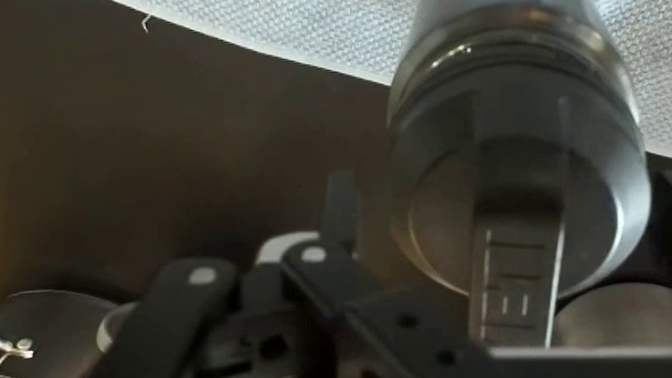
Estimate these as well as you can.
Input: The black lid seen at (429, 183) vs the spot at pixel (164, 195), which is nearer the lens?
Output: The black lid seen at (429, 183)
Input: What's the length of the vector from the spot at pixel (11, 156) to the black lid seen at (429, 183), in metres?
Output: 0.443 metres
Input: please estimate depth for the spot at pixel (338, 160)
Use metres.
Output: 0.476 metres
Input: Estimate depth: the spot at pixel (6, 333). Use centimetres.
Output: 53.0 centimetres
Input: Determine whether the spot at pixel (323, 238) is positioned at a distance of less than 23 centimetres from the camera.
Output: Yes
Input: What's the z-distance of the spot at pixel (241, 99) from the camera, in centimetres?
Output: 46.7 centimetres
